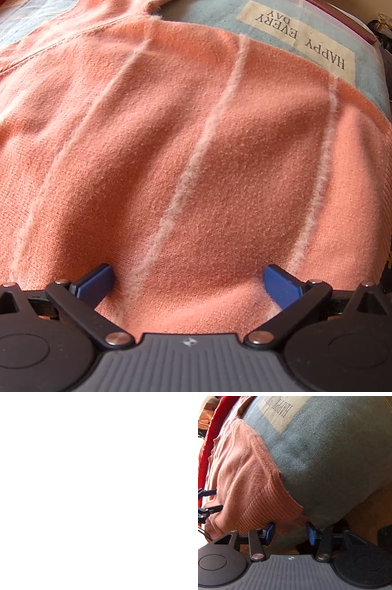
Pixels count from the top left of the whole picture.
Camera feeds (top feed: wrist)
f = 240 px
Question: Distance of the surface at x=300, y=148 from the lens, in centimeters?
Answer: 16.4 centimetres

Question: Where along the depth axis is the surface at x=103, y=76, counting from the camera, in centimeters?
Answer: 16.8 centimetres

Question: Distance of the surface at x=181, y=329 from the lens, in centimeters?
Answer: 12.0 centimetres

Question: Depth estimate for the blue-grey bed cover located at x=364, y=78, please. [centimeters]
Answer: 21.2 centimetres

Question: Which is further off, the surface at x=172, y=314 or the sweater located at x=178, y=172?
Answer: the sweater located at x=178, y=172

